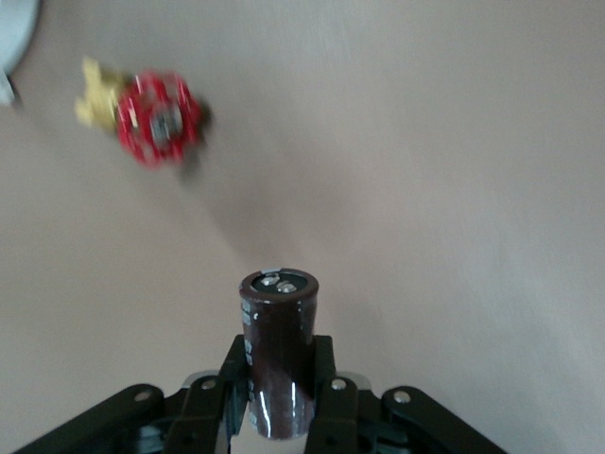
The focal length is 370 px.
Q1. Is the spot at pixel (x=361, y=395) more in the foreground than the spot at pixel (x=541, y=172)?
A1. Yes.

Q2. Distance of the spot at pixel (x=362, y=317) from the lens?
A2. 0.238 meters.

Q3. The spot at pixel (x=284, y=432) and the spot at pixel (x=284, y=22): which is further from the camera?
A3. The spot at pixel (x=284, y=22).

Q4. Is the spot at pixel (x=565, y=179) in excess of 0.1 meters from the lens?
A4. Yes.

